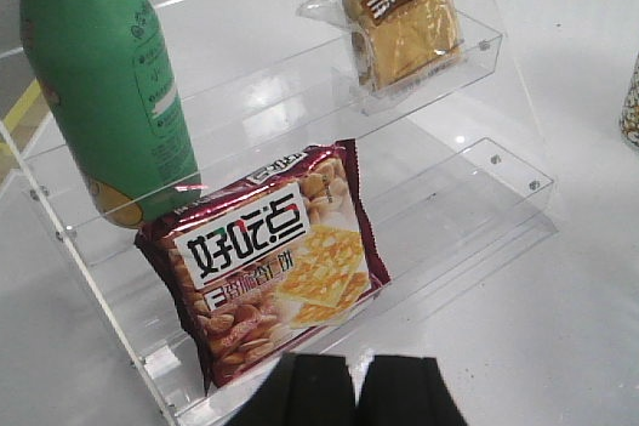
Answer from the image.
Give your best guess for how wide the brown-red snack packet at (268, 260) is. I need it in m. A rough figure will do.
~0.14m
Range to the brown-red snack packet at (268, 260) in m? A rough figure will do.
~0.36m
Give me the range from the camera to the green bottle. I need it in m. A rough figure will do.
~0.28m
